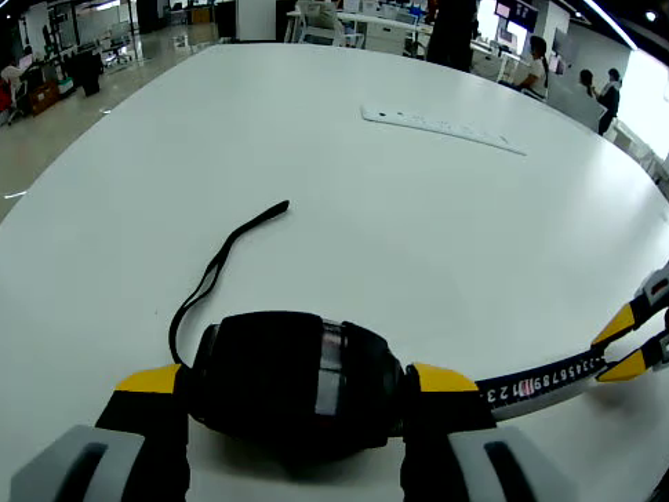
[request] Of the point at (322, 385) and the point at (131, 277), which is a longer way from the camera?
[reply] the point at (131, 277)
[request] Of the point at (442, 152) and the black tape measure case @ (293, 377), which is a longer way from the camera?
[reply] the point at (442, 152)
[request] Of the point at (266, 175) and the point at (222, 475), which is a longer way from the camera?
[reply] the point at (266, 175)
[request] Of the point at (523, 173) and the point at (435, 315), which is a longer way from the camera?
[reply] the point at (523, 173)
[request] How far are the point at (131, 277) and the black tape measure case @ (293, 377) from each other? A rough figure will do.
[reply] roughly 0.17 m
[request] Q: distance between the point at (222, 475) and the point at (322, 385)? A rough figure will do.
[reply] roughly 0.10 m
